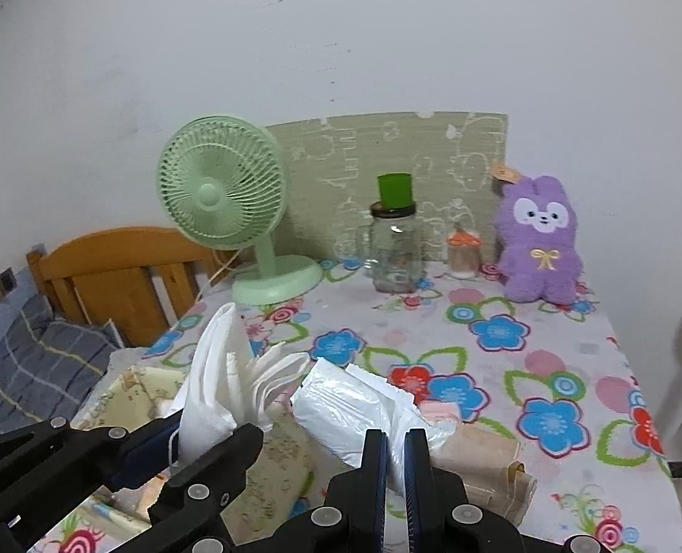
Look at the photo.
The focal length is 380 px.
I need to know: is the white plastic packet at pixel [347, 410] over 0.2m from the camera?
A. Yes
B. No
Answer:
B
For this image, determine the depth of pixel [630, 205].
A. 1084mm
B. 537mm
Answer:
B
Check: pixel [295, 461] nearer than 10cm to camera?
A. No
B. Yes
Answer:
A
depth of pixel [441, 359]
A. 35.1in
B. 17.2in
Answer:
B
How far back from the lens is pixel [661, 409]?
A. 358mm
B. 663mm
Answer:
B
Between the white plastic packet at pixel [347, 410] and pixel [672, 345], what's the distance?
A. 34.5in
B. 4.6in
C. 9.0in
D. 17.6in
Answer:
A
